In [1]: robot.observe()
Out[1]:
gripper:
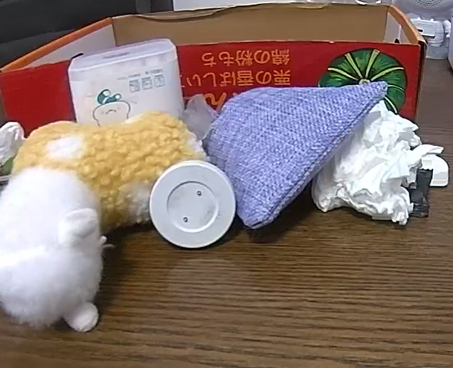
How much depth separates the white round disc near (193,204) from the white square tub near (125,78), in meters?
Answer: 0.042 meters.
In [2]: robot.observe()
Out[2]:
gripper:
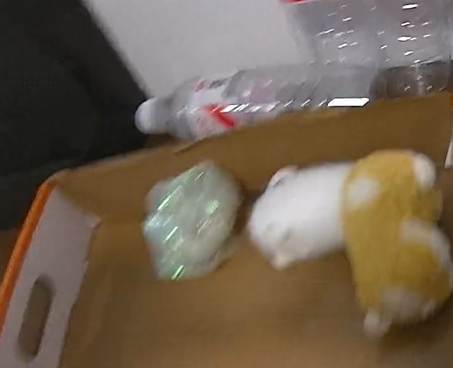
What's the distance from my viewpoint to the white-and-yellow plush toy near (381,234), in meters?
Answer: 0.246 meters.
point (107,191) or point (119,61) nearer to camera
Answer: Point (107,191).
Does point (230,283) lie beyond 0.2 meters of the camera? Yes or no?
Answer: Yes.
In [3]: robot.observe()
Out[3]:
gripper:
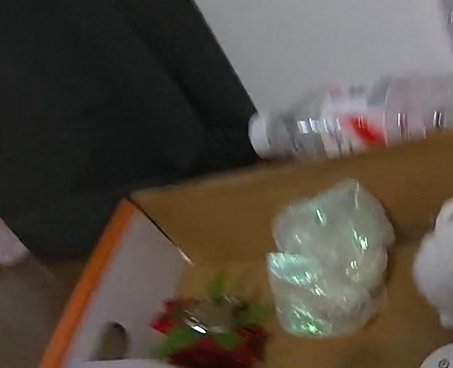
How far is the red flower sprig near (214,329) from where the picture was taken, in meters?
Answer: 0.247 meters.
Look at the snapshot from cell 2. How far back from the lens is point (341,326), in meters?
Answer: 0.273 meters.
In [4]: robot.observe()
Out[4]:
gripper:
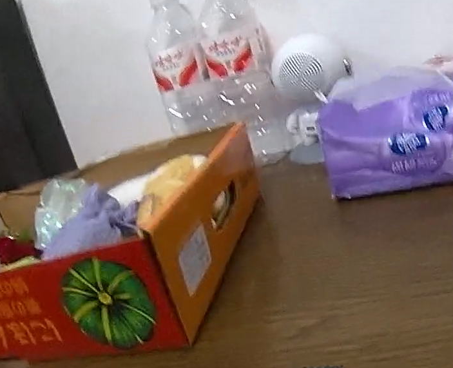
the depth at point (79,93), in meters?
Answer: 0.628 meters.
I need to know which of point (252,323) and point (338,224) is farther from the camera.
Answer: Point (338,224).
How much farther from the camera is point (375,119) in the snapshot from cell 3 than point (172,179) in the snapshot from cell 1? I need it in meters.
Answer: 0.059 meters.
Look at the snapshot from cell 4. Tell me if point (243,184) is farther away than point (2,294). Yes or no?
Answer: Yes.
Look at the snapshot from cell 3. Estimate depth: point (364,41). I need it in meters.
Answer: 0.351 meters.
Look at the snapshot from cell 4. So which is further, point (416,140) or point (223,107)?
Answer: Point (223,107).
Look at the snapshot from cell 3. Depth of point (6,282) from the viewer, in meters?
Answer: 0.518 meters.
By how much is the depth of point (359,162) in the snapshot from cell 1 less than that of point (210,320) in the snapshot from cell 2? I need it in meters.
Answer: 0.084 meters.
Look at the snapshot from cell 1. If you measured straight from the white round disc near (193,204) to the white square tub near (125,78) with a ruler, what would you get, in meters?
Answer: 0.092 meters.
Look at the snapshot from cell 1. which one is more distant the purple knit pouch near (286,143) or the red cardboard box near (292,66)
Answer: The red cardboard box.
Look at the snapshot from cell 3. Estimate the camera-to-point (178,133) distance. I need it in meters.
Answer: 0.334 meters.
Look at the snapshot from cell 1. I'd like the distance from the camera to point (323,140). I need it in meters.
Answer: 0.219 meters.
